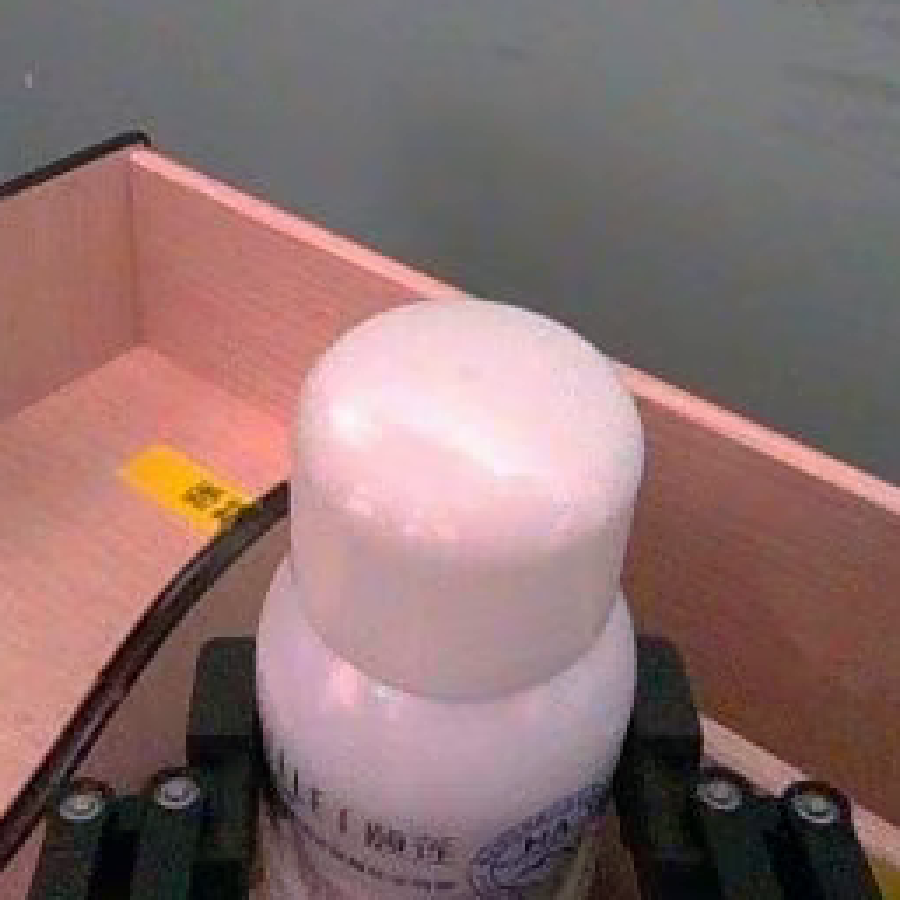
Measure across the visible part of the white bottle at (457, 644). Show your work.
True size ≈ 3.9 cm
Endpoints: (261, 636), (632, 653)
Apparent size = √((632 − 261)² + (653 − 636)²) = 371 px
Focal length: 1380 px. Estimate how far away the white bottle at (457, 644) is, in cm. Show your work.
Distance from the camera = focal length × true size ÷ apparent size = 1380 × 3.9 ÷ 371 = 14.5 cm
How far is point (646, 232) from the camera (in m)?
0.350
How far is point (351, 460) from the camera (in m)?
0.130
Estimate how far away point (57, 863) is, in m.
0.131
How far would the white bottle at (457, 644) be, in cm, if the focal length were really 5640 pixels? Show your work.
Distance from the camera = focal length × true size ÷ apparent size = 5640 × 3.9 ÷ 371 = 59.3 cm
